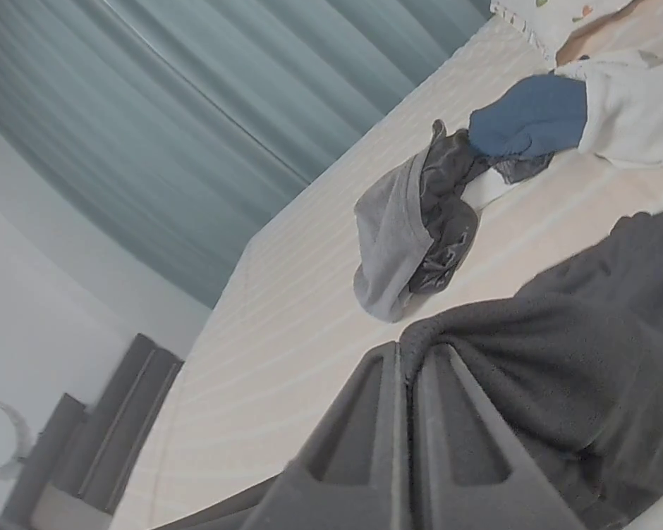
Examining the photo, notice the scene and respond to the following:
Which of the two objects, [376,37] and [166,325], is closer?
[376,37]

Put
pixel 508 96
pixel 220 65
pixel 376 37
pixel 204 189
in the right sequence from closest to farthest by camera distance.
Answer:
pixel 508 96
pixel 376 37
pixel 220 65
pixel 204 189

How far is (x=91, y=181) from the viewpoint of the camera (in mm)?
2331

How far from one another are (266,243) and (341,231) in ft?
2.25

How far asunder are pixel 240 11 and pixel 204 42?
246 millimetres

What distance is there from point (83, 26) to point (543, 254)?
2304mm

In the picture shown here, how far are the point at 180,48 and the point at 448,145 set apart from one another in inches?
63.41

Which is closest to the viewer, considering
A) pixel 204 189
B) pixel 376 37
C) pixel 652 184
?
pixel 652 184

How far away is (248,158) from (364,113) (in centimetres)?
68.2

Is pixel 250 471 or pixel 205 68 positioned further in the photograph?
pixel 205 68

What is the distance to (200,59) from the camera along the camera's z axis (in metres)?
1.53

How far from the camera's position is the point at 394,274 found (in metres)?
0.48

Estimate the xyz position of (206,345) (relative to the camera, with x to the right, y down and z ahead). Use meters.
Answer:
(-0.438, 0.293, 1.315)

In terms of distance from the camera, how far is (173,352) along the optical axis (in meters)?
2.76

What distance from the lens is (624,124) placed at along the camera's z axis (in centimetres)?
25.5

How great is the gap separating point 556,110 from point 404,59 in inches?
48.16

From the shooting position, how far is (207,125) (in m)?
1.78

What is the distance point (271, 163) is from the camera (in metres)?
1.86

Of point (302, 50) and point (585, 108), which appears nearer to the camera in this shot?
point (585, 108)

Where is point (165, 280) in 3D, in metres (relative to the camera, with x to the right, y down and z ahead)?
(-1.322, 0.165, 2.920)

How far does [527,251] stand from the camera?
14.95 inches

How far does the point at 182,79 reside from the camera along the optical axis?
1620mm

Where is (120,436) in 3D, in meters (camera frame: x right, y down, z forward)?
(-1.357, 1.156, 2.249)
